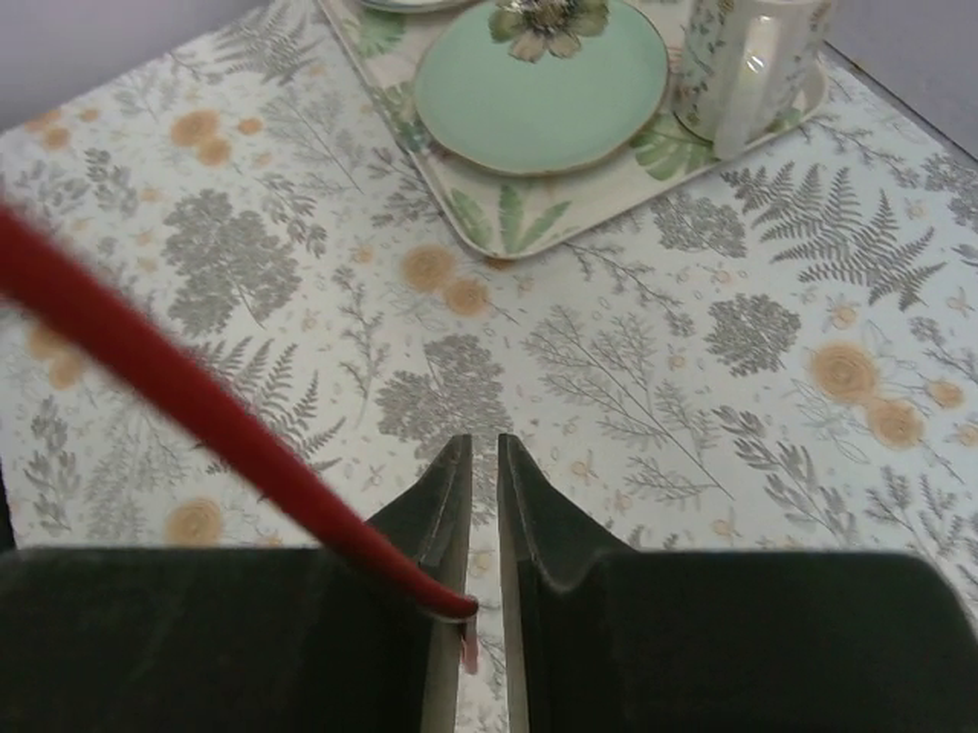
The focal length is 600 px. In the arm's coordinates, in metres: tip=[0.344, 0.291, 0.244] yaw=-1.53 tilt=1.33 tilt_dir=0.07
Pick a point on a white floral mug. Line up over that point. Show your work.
White floral mug: at (749, 61)
Spot straight below the gripper: (536, 575)
Error right in the picture ≈ 0.141 m
Error up in the picture ≈ 0.271 m
Picture right, in the arm's axes = (cos(yaw), sin(yaw)) = (cos(-1.53), sin(-1.53)) = (0.041, -0.999)
Picture up, in the arm's axes = (-sin(yaw), cos(yaw)) = (0.999, 0.041)
Move = error right × picture right + error up × picture up = 0.141 × (0.041, -0.999) + 0.271 × (0.999, 0.041) = (0.277, -0.130) m
New position = tip + move = (0.344, 0.291) + (0.277, -0.130) = (0.621, 0.161) m
Distance to move = √(0.277² + (-0.130)²) = 0.306 m
Lined up before moving (within 0.02 m)? 0.306 ≥ 0.02, so no
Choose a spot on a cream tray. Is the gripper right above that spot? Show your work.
Cream tray: at (505, 229)
Spot straight below the gripper: (536, 575)
Error right in the picture ≈ -0.015 m
Error up in the picture ≈ 0.243 m
Picture right, in the arm's axes = (cos(yaw), sin(yaw)) = (cos(-1.53), sin(-1.53)) = (0.041, -0.999)
Picture up, in the arm's axes = (-sin(yaw), cos(yaw)) = (0.999, 0.041)
Move = error right × picture right + error up × picture up = -0.015 × (0.041, -0.999) + 0.243 × (0.999, 0.041) = (0.242, 0.025) m
New position = tip + move = (0.344, 0.291) + (0.242, 0.025) = (0.586, 0.316) m
Distance to move = √(0.242² + 0.025²) = 0.243 m
Lined up (within 0.02 m)? 0.243 ≥ 0.02, so no
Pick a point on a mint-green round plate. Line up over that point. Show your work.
Mint-green round plate: at (537, 92)
Spot straight below the gripper: (536, 575)
Error right in the picture ≈ 0.014 m
Error up in the picture ≈ 0.365 m
Picture right, in the arm's axes = (cos(yaw), sin(yaw)) = (cos(-1.53), sin(-1.53)) = (0.041, -0.999)
Picture up, in the arm's axes = (-sin(yaw), cos(yaw)) = (0.999, 0.041)
Move = error right × picture right + error up × picture up = 0.014 × (0.041, -0.999) + 0.365 × (0.999, 0.041) = (0.365, 0.001) m
New position = tip + move = (0.344, 0.291) + (0.365, 0.001) = (0.709, 0.292) m
Distance to move = √(0.365² + 0.001²) = 0.365 m
Lined up before moving (within 0.02 m)? 0.365 ≥ 0.02, so no
